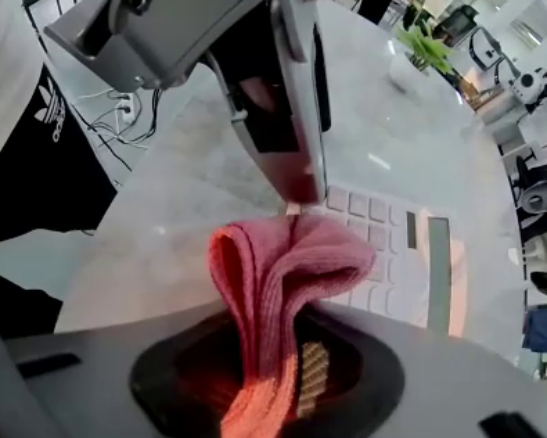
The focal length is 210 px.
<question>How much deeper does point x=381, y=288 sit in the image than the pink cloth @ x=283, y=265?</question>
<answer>about 4.5 cm</answer>
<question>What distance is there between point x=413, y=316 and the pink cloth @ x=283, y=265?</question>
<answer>about 11.8 cm</answer>
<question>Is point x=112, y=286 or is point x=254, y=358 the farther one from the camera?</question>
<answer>point x=112, y=286</answer>
